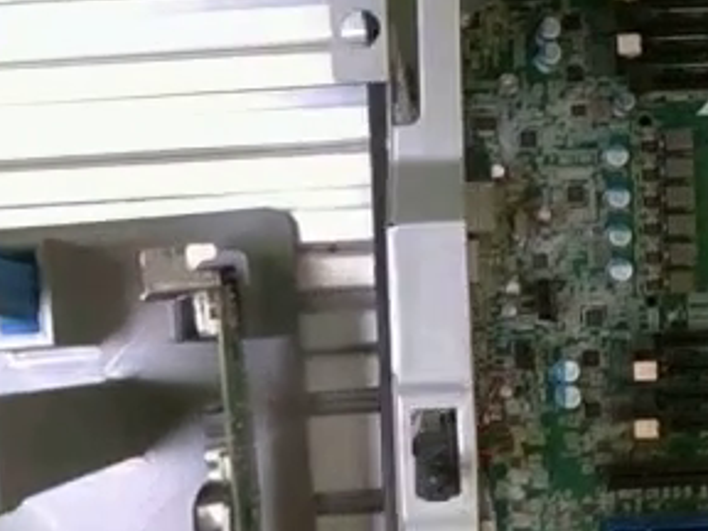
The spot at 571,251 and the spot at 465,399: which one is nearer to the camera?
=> the spot at 465,399
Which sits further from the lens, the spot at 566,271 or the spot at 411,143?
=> the spot at 566,271
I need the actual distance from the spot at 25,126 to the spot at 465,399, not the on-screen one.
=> 26.3cm
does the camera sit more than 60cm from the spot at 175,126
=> no
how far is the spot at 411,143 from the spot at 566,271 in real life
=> 14.5cm
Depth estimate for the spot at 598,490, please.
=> 34.6cm
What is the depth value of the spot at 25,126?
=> 40.4cm
